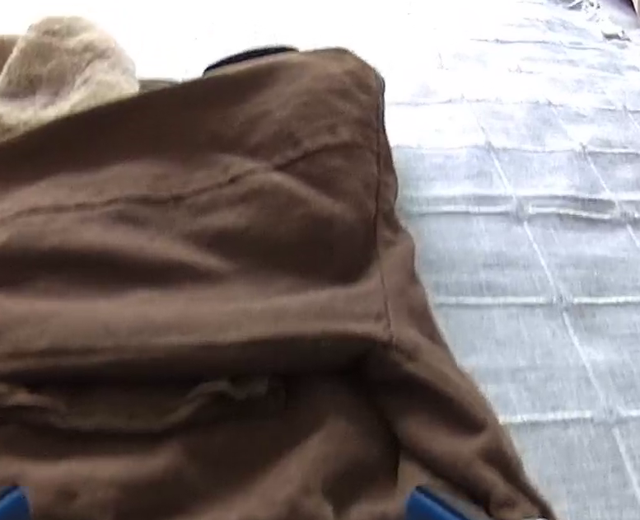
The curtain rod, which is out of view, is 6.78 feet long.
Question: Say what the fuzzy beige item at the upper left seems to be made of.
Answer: Fleece or faux fur

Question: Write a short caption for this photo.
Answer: Brown garment on a pale grid-patterned cover

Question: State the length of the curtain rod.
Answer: 6.78 feet

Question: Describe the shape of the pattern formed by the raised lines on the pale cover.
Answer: The lines cross to form a grid of four-sided cells.

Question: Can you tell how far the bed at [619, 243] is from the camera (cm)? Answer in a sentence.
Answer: It's roughly 32.7 cm from the lens.

